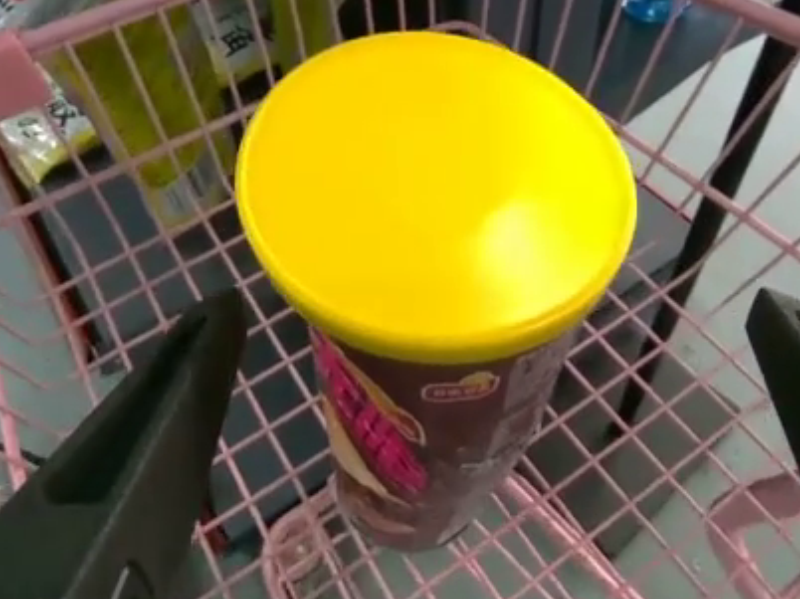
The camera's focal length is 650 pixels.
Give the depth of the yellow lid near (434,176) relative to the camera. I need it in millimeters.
122 mm.
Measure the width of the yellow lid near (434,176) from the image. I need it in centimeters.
7.5 cm.
